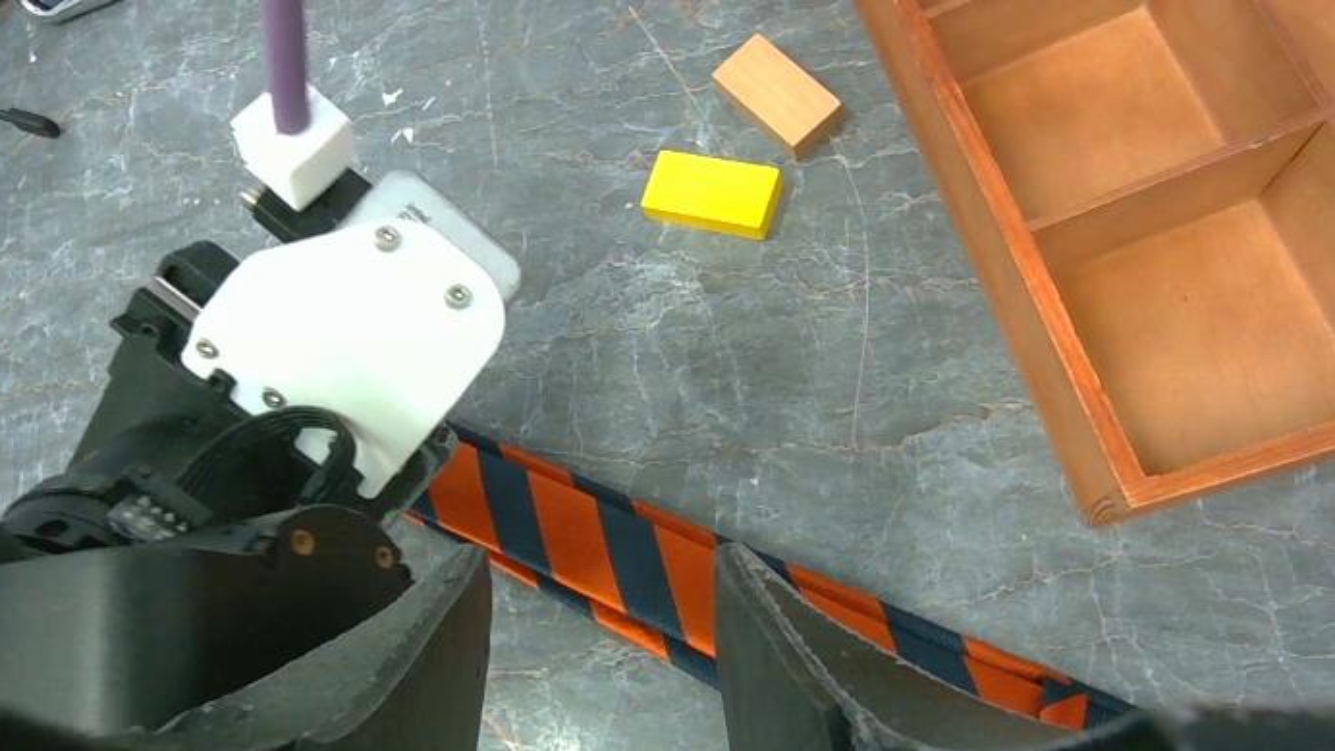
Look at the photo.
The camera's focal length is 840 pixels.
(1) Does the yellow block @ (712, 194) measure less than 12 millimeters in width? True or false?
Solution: False.
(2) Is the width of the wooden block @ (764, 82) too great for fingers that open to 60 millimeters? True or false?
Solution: False.
